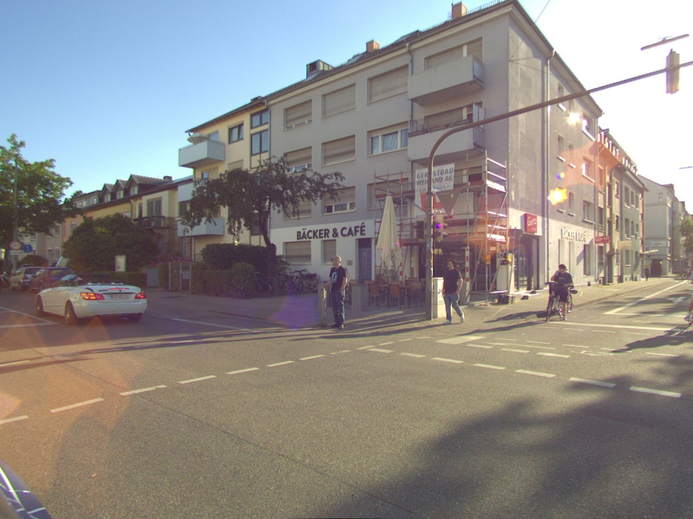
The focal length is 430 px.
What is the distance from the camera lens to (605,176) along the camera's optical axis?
33251mm

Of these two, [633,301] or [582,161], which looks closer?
[633,301]

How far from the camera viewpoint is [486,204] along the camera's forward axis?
16278 mm

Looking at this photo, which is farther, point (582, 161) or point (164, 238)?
point (164, 238)

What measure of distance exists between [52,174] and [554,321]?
3459 cm

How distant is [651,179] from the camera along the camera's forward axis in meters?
72.8

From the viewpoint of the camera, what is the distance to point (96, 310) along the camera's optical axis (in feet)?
34.1

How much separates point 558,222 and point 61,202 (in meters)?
34.5

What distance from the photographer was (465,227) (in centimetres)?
1942

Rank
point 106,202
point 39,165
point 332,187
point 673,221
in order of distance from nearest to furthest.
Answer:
point 332,187
point 39,165
point 106,202
point 673,221

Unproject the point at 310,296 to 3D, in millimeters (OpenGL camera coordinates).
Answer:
(-1558, -1565, -18730)

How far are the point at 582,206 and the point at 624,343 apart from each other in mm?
21737

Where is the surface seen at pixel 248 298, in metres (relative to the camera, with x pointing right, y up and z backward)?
(-4.16, -1.61, -18.29)

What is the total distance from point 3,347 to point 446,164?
590 inches

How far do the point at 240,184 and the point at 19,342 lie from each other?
34.0ft

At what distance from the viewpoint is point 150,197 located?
3907 cm

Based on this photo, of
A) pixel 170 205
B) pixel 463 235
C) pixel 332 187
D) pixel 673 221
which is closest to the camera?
pixel 463 235

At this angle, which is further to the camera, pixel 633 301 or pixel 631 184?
pixel 631 184

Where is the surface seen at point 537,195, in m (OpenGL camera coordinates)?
(9.27, 3.03, -21.00)

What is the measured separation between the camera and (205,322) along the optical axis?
1174 centimetres

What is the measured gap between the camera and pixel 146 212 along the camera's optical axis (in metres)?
39.5

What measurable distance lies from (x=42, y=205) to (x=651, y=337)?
36321 mm

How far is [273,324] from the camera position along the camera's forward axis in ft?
37.0
